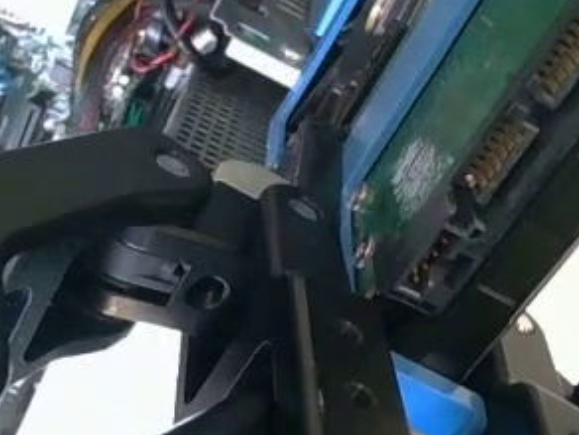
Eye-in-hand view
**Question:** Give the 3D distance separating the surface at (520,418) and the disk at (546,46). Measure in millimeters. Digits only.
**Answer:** 47

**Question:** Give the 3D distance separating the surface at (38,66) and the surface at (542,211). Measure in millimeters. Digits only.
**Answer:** 376

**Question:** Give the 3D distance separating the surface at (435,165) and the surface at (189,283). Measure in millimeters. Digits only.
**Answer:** 38

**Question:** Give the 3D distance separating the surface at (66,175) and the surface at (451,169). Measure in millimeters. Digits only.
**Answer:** 49

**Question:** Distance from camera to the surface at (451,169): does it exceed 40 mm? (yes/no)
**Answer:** yes

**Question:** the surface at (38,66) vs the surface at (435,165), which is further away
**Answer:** surface at (38,66)

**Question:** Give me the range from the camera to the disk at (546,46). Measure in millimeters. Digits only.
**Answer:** 94

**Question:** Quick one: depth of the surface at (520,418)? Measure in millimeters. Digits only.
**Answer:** 98

